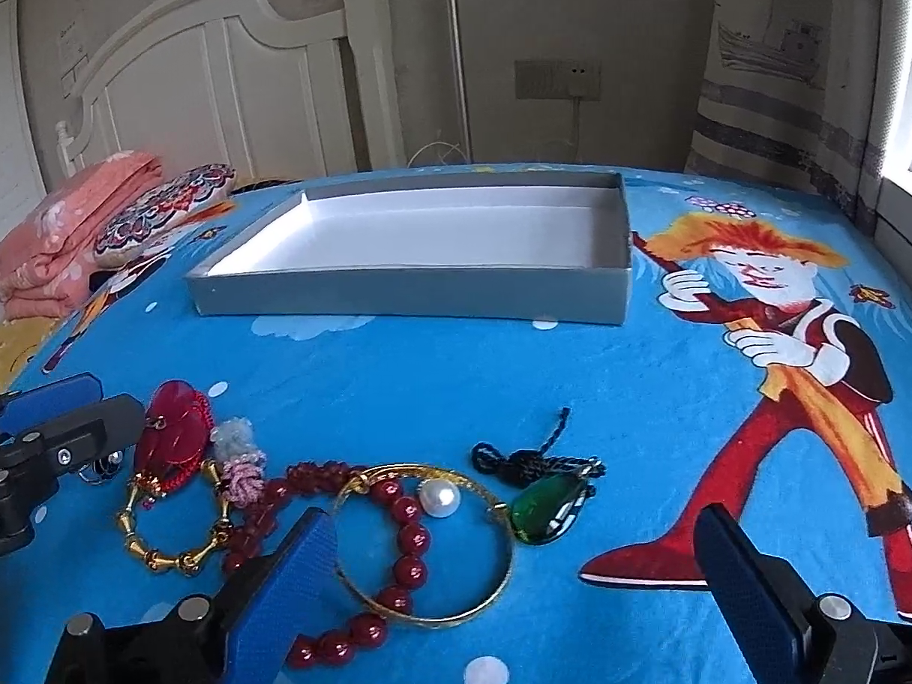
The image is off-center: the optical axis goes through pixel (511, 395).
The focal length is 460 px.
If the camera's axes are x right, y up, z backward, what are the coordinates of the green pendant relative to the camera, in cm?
(1.1, -4.0, -15.2)
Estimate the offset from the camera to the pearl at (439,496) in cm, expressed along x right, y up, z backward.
(-2.6, -3.7, -15.3)
